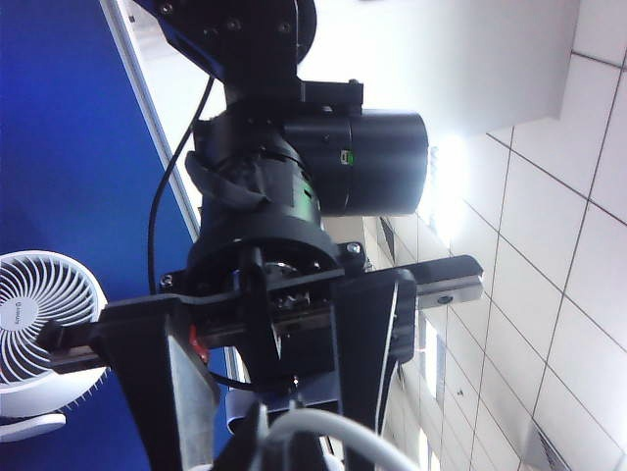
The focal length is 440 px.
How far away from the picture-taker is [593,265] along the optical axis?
6.277 feet

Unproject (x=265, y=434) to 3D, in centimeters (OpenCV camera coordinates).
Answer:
(-1.1, 3.9, 8.7)

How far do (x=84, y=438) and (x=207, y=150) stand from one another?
0.630 m

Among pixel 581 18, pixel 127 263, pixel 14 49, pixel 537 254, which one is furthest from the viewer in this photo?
pixel 537 254

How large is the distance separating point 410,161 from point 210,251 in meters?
0.133

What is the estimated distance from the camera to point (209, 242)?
0.600 feet

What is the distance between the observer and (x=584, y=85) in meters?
1.736

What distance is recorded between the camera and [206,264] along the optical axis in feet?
0.587

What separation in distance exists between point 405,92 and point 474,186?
1.116 metres

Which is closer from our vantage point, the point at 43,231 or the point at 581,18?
the point at 43,231

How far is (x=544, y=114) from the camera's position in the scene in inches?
75.52

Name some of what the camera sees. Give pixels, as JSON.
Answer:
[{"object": "Type-C charging cable", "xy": [339, 433]}]

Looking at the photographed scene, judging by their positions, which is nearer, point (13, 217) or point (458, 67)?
point (13, 217)

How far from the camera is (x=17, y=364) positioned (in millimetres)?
533

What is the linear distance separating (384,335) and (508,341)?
112.84 inches

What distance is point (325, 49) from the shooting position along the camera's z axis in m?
1.628

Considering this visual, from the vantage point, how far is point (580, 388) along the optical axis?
2180 millimetres

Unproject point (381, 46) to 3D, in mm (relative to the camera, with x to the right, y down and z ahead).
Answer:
(232, -695, 1660)
